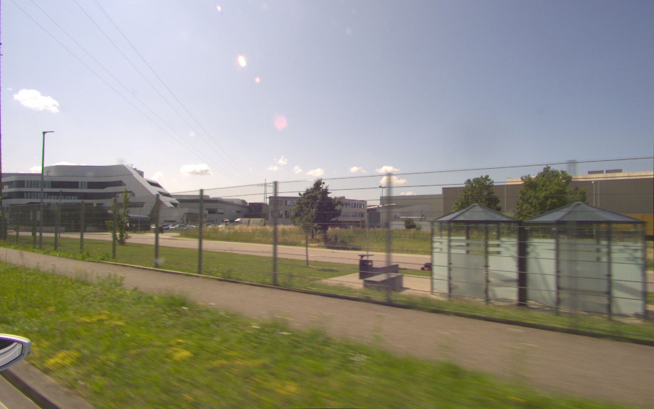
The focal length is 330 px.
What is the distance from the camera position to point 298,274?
14694 millimetres

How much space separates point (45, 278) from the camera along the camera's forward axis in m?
7.03

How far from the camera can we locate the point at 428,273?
1577 cm

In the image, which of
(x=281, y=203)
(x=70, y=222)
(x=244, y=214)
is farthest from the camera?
(x=70, y=222)

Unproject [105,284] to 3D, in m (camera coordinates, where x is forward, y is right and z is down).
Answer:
(6.23, -4.13, 1.31)

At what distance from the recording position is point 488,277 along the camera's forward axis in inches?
376

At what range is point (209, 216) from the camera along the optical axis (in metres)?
8.14

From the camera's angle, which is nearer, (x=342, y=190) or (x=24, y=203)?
(x=342, y=190)

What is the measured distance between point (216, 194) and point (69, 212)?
888 cm

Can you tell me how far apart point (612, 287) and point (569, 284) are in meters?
0.83

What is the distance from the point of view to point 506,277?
31.5 feet

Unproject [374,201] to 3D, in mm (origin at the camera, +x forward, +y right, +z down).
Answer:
(5720, 811, -156)

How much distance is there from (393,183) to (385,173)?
0.70 feet

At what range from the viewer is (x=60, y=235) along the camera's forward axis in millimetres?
13501

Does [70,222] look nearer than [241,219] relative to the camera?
No

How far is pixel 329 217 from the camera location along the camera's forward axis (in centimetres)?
3264

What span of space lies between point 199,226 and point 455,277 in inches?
292

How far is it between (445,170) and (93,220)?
12.2 meters

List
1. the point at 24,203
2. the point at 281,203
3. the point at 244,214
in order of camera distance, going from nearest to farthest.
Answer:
the point at 281,203
the point at 244,214
the point at 24,203

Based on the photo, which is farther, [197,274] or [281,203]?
[197,274]

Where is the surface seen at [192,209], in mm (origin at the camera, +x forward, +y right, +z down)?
(8568, -3462, -43)

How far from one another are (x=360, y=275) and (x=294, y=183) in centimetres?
928

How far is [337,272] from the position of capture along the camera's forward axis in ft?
51.9
